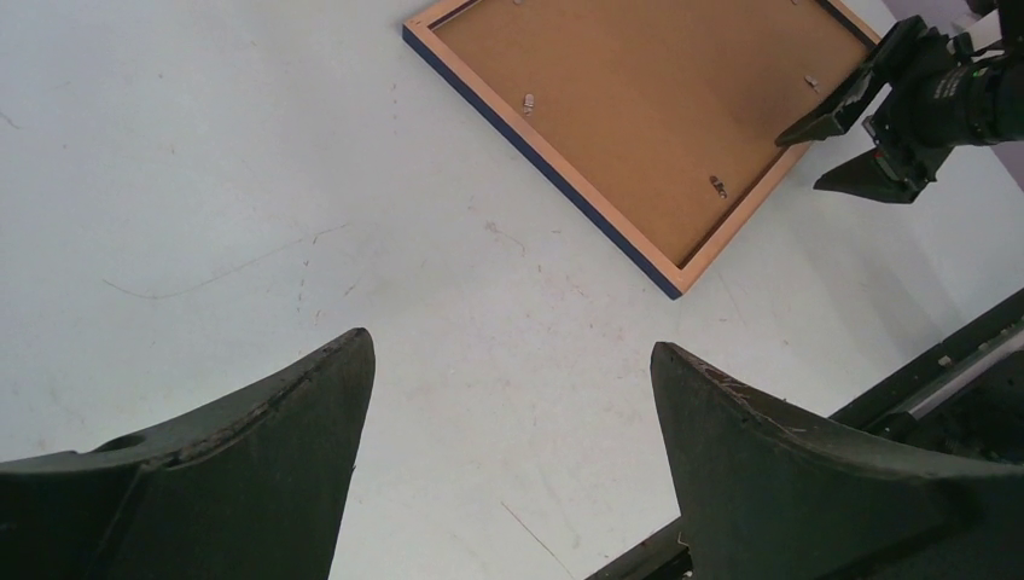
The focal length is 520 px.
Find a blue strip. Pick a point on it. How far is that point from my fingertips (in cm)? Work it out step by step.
Where the fingertips would meet: pixel (509, 354), depth ≈ 14.9 cm
Blue strip: pixel (414, 42), depth ≈ 45.9 cm
Forward = object depth - fingertip depth = 45.9 - 14.9 = 31.0 cm
Right of the fingertips ≈ -8.7 cm
Down from the fingertips ≈ -23.9 cm
Straight-line distance = √(forward² + right² + down²) = √(31.0² + (-8.7)² + (-23.9)²) = 40.1 cm
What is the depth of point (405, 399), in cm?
37.4
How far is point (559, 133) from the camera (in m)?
0.470
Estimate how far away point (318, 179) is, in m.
0.409
